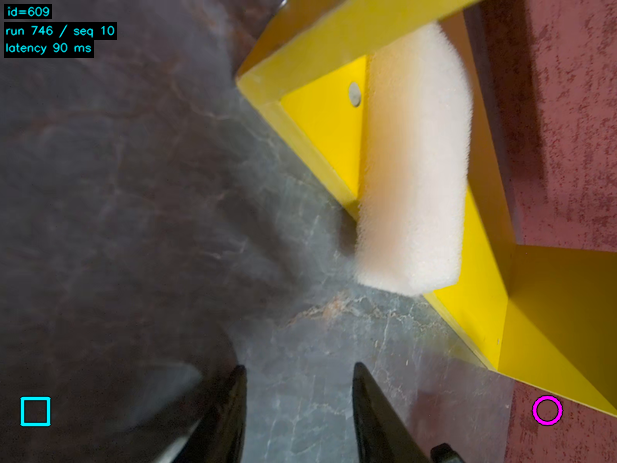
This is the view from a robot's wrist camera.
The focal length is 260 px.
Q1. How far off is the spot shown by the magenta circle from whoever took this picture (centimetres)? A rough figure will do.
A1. 61 cm

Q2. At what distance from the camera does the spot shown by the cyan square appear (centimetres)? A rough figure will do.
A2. 6 cm

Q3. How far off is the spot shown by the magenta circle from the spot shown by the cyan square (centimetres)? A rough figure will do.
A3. 88 cm

